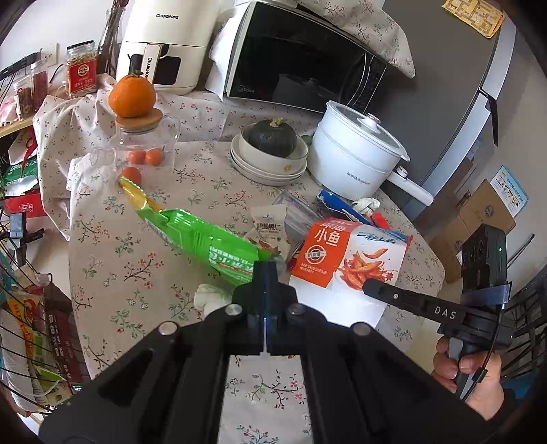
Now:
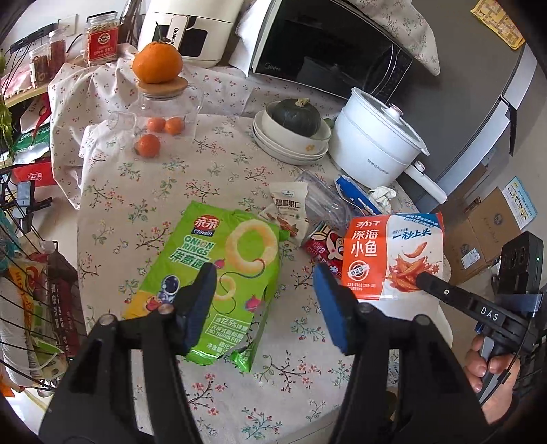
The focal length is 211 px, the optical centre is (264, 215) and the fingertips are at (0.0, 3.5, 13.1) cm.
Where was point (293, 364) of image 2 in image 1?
[284, 382]
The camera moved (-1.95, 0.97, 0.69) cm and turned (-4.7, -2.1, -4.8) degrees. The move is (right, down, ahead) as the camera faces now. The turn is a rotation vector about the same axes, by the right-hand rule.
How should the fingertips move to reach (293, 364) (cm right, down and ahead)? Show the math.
In image 1: (284, 382)
Lens distortion: too large to triangulate
Estimated depth ~ 20.5 cm
Right of the camera ~ 3.5 cm
Down from the camera ~ 18.0 cm
From the fingertips = (right, down, depth) - fingertips = (3.5, 18.0, 20.5) - (0.0, 3.5, 13.1) = (3.5, 14.5, 7.4) cm
If I closed now, would that point be between the fingertips? no
